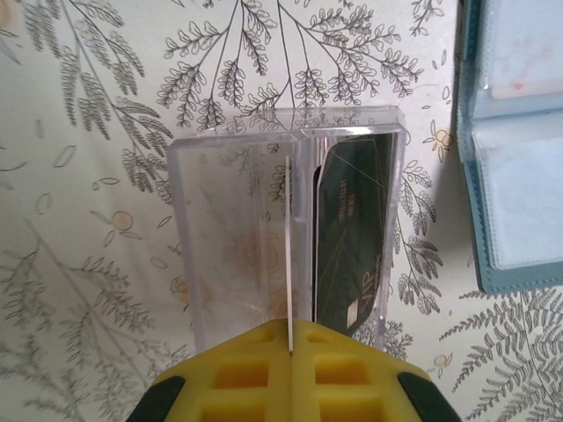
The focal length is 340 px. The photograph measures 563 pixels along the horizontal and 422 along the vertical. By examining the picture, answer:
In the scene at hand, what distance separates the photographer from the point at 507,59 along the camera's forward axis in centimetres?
13.2

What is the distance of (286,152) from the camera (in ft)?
0.473

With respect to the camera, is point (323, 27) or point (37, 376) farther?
point (37, 376)

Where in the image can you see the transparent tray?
(228, 245)

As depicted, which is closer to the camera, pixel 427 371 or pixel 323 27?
pixel 323 27

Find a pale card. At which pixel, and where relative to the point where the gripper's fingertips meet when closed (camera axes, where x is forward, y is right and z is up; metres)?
[528, 53], offset (0.038, 0.093, 0.096)

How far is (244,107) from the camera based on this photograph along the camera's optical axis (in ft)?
0.461

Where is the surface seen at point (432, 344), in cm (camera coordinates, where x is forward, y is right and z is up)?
(19.3, 8.4, -7.5)

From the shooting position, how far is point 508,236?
5.61 inches

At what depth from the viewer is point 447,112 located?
147 mm

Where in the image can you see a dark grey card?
[353, 237]

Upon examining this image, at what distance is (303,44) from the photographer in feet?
0.438

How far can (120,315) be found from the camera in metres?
0.172

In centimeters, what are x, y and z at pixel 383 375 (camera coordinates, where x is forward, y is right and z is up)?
(6.2, 1.8, -3.0)

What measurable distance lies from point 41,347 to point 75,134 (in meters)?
0.116

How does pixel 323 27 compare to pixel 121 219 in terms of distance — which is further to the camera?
pixel 121 219

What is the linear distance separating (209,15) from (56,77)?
6.4 centimetres

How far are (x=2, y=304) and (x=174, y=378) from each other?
0.156m

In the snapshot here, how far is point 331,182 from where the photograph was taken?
12.6cm

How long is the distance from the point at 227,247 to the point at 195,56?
83 mm
